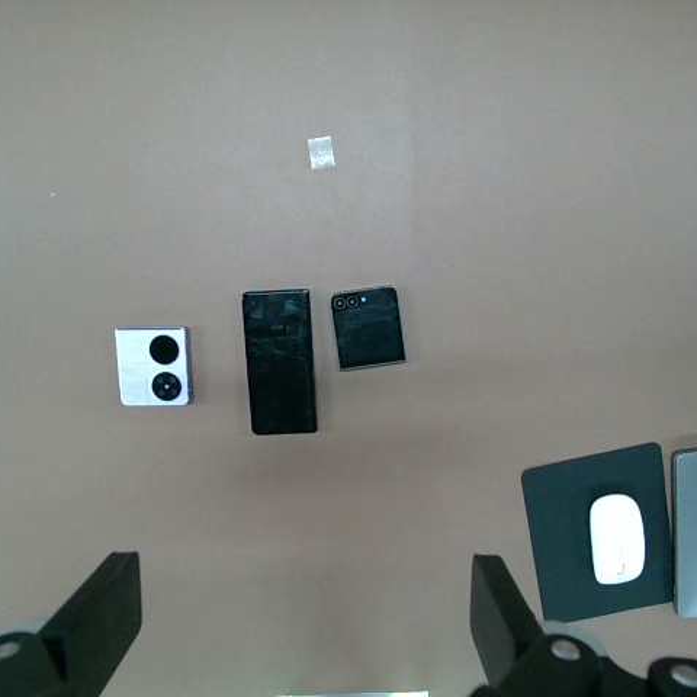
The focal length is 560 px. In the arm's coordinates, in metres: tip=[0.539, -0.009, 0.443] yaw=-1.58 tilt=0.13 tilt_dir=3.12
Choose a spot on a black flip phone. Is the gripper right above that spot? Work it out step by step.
Black flip phone: pixel (275, 315)
Going straight down, the gripper lands at: (333, 323)
Error right in the picture ≈ -0.062 m
Error up in the picture ≈ 0.011 m
Picture right, in the arm's axes = (cos(yaw), sin(yaw)) = (cos(-1.58), sin(-1.58)) = (-0.009, -1.000)
Picture up, in the arm's axes = (-sin(yaw), cos(yaw)) = (1.000, -0.009)
Move = error right · picture right + error up · picture up = -0.062 · (-0.009, -1.000) + 0.011 · (1.000, -0.009) = (0.012, 0.062) m
New position = tip + move = (0.539, -0.009) + (0.012, 0.062) = (0.551, 0.053) m
Length of the move = √(0.012² + 0.062²) = 0.063 m
Lined up (within 0.02 m)? 0.063 ≥ 0.02, so no
